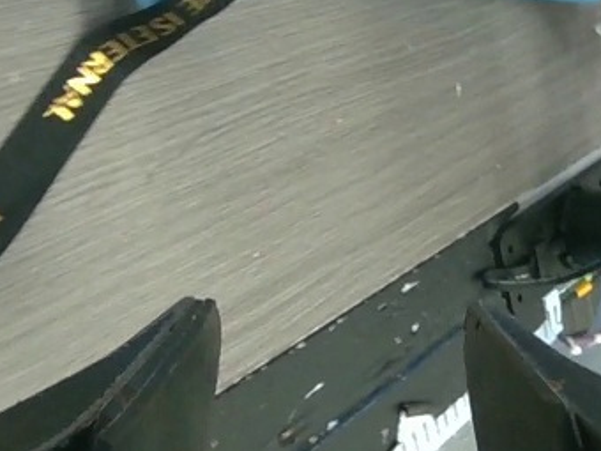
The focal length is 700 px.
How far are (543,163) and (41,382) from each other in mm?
394

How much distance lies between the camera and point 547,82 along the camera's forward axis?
0.527m

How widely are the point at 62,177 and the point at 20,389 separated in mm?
90

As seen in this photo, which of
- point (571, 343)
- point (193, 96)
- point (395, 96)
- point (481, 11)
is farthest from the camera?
point (571, 343)

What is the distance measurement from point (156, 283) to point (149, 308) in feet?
0.039

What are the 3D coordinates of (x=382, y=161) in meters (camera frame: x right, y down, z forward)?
(0.050, -0.039, 0.421)

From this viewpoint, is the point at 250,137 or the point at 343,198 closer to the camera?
the point at 250,137

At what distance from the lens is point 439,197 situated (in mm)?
455

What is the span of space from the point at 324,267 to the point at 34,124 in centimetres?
17.4

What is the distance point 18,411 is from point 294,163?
0.298 m

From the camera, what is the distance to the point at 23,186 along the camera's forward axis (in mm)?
292

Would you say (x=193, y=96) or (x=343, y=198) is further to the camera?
(x=343, y=198)

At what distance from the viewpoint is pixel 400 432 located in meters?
0.445

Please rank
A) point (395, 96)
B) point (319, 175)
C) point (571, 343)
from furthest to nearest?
point (571, 343) → point (395, 96) → point (319, 175)

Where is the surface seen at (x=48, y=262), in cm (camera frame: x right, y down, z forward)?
(-10.6, 1.6, 30.1)

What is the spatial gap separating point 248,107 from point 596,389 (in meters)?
0.288

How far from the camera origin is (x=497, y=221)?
0.498 metres

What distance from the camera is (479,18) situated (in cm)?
47.0

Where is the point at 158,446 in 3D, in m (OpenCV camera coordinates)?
(-0.020, 0.032, 0.102)

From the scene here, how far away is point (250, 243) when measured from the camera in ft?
1.195

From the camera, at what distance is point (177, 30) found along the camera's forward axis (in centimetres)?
29.9

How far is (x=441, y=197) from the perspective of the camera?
457 mm

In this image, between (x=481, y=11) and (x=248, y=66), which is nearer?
(x=248, y=66)
